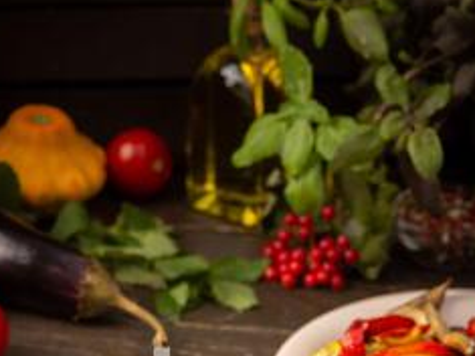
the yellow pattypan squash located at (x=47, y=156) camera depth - 182.8 centimeters
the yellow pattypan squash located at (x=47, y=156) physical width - 9.2 centimeters
